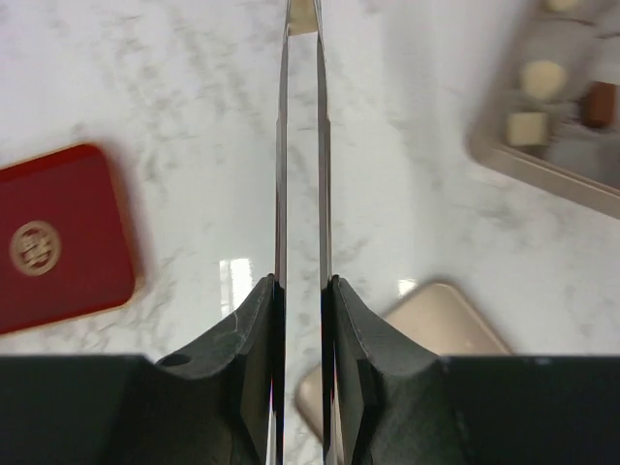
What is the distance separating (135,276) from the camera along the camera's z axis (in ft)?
1.227

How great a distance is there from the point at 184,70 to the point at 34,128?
176 millimetres

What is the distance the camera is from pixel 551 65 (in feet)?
1.014

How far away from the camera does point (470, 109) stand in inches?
13.26

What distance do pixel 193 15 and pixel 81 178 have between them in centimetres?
20.0

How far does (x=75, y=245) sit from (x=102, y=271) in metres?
0.041

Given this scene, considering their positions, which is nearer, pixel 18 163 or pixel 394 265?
pixel 394 265

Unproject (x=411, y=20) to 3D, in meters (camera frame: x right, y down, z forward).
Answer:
(0.094, -0.195, 0.344)

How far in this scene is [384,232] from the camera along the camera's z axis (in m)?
0.347

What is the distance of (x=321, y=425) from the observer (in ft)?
1.154

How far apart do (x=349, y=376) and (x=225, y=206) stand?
0.985 ft

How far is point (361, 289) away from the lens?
350mm

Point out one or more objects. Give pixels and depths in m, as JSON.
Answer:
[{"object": "box", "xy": [581, 179], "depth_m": 0.273}]

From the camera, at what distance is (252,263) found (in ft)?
1.193

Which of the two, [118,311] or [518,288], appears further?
[118,311]

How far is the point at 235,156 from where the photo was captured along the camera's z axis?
36.6cm

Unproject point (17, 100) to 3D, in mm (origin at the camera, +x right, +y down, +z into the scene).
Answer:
(-309, -142, 399)

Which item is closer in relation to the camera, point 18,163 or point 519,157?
point 519,157
